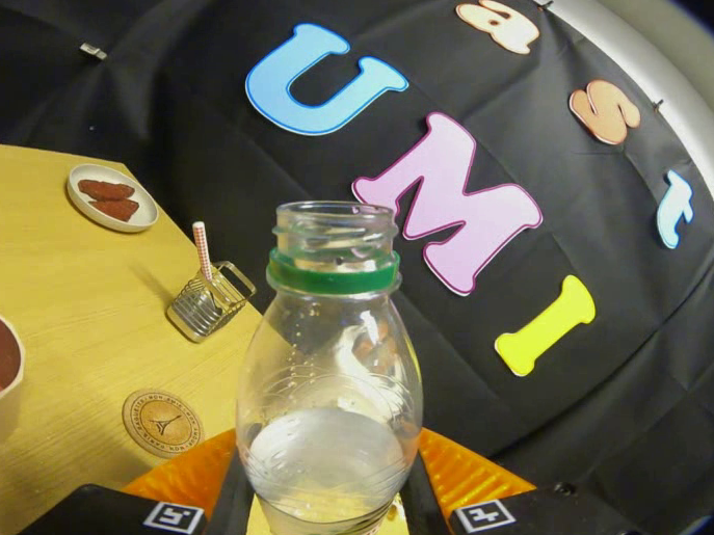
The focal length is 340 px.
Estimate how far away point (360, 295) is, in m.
0.085
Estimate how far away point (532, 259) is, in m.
0.649
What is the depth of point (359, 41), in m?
0.578
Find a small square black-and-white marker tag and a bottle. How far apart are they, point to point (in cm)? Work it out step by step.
Small square black-and-white marker tag: pixel (174, 516), depth ≈ 6.4 cm
Bottle: pixel (328, 389), depth ≈ 8.9 cm
Offset in the image plane ≈ 5.7 cm
Depth offset = 8.9 − 6.4 = 2.5 cm
Straight-line distance = √(offset in the image plane² + depth offset²) = √(5.7² + 2.5²) = 6.2 cm
